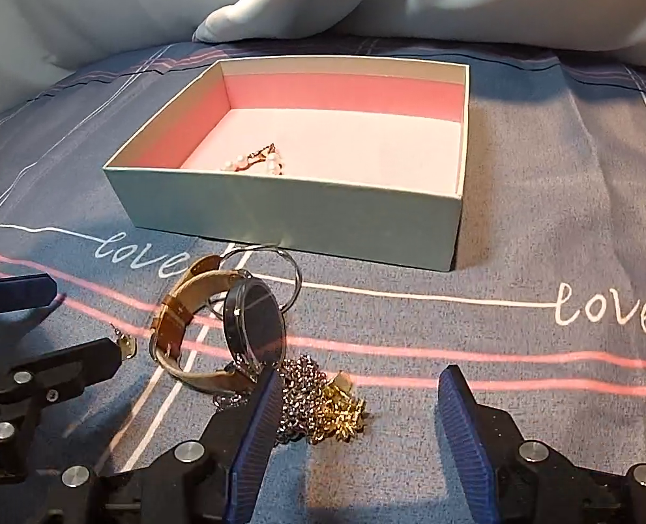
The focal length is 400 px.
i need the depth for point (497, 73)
320 mm
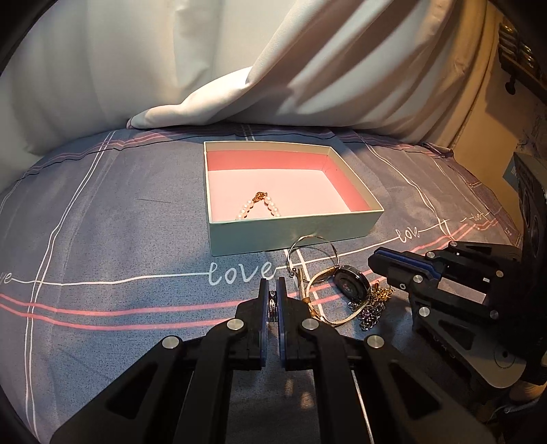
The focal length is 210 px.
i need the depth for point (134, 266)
167 mm
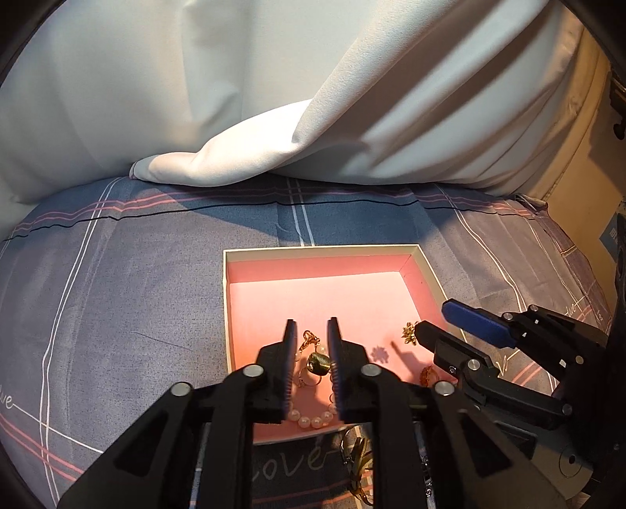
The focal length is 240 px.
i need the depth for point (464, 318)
135 mm
